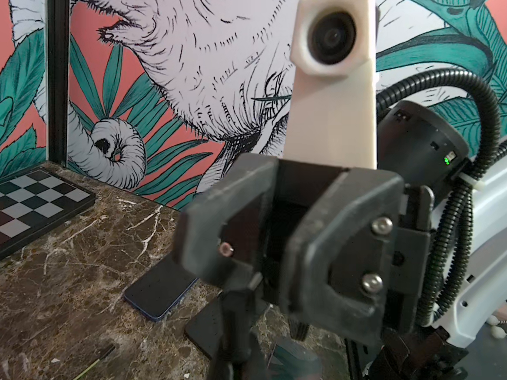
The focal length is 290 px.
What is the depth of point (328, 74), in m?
0.137
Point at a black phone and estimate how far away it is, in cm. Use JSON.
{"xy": [156, 293], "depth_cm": 46.0}
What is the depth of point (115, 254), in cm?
51.4
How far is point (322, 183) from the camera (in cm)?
13.7
